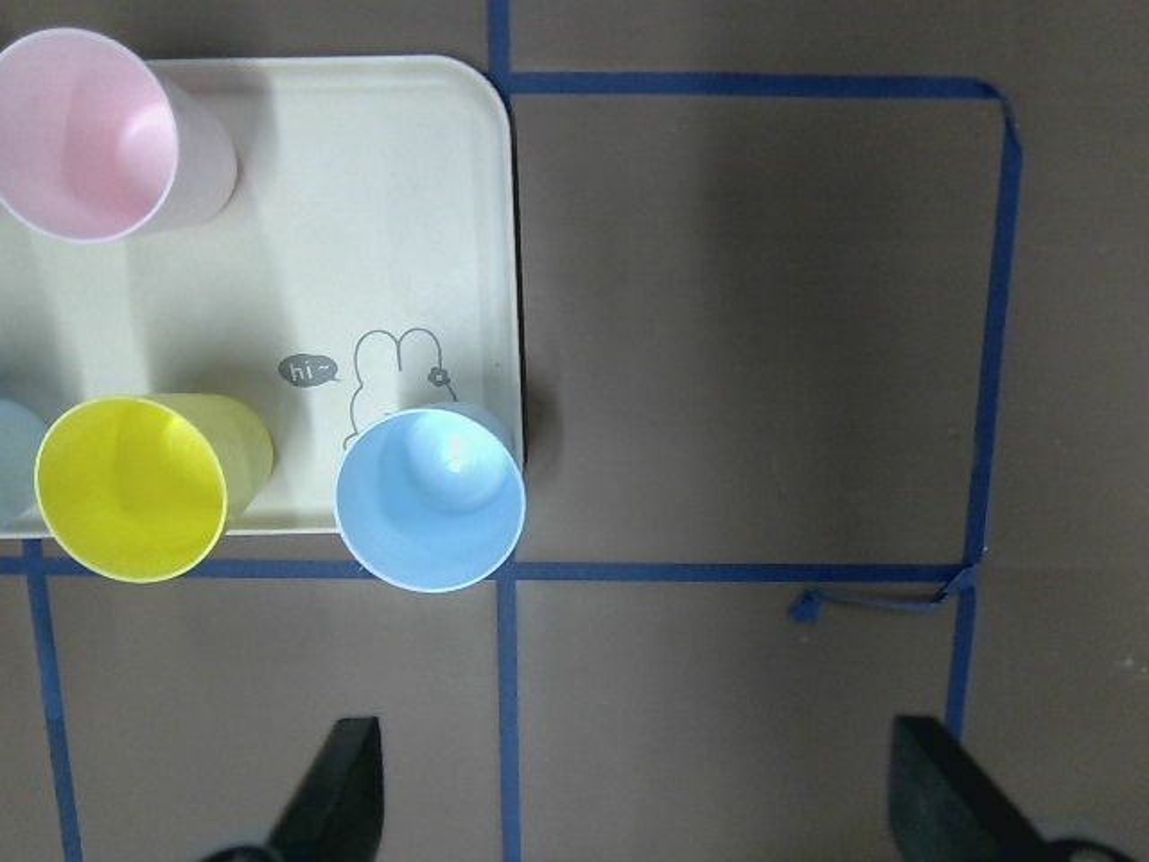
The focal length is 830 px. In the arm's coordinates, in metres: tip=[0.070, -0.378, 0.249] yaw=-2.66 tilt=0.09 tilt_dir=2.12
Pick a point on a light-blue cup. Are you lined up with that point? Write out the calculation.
Light-blue cup: at (428, 485)
Going straight down, the gripper lands at: (601, 450)
Error right in the picture ≈ -0.085 m
Error up in the picture ≈ -0.016 m
Picture right, in the arm's axes = (cos(yaw), sin(yaw)) = (cos(-2.66), sin(-2.66)) = (-0.886, -0.463)
Picture up, in the arm's axes = (-sin(yaw), cos(yaw)) = (0.463, -0.886)
Move = error right * picture right + error up * picture up = -0.085 * (-0.886, -0.463) + (-0.016) * (0.463, -0.886) = (0.068, 0.054) m
Goal = tip + move = (0.070, -0.378) + (0.068, 0.054) = (0.138, -0.324) m
Length of the move = sqrt(0.068^2 + 0.054^2) = 0.087 m
Lined up (within 0.02 m)? 0.087 >= 0.02, so no
